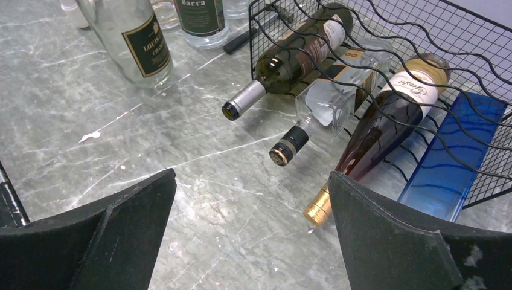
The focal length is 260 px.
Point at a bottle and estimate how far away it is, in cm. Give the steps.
Position in the image: (285, 66)
Opposite edges: (272, 46), (301, 79)
Span in the image = sqrt((301 - 272)^2 + (79 - 46)^2) = 44 px
Real span: about 6.9 cm
Depth = focal length * real span / span in the image = 260 * 6.9 / 44 = 40.8 cm
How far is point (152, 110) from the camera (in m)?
0.44
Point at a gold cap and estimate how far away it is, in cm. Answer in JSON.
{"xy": [319, 209], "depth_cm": 32.6}
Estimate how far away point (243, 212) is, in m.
0.37
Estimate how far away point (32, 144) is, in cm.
40.8
